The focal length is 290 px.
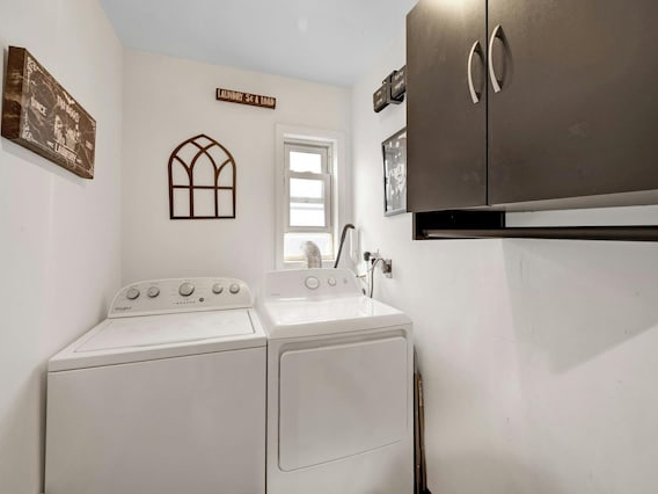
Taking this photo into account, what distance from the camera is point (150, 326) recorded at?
1.47 meters

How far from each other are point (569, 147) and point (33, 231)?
154 centimetres

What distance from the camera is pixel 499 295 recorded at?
3.86 feet

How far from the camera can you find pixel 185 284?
1847 millimetres

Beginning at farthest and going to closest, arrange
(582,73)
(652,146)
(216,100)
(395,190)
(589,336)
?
1. (216,100)
2. (395,190)
3. (589,336)
4. (582,73)
5. (652,146)

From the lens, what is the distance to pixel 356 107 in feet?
7.99

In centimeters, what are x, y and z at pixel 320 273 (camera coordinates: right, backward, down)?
(-6, -194, 17)

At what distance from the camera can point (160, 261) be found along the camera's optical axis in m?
2.06

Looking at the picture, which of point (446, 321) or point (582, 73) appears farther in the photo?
point (446, 321)

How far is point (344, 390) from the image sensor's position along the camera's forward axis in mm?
1350

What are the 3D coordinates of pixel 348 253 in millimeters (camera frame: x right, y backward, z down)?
(164, -2483, 55)

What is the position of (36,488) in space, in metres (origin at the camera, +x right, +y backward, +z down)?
(-1.02, -1.05, 0.84)

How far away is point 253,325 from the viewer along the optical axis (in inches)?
58.6

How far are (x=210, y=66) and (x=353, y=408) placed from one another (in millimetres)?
2433

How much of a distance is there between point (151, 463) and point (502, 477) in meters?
1.37

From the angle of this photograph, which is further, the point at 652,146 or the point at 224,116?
the point at 224,116

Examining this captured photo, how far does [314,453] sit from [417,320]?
33.7 inches

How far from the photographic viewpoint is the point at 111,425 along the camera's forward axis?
1.10 meters

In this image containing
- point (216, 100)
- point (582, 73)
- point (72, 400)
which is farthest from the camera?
point (216, 100)

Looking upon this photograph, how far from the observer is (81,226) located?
140 cm

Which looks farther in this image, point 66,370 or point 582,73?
point 66,370

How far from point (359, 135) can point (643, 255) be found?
196cm

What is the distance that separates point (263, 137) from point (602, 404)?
7.71 feet
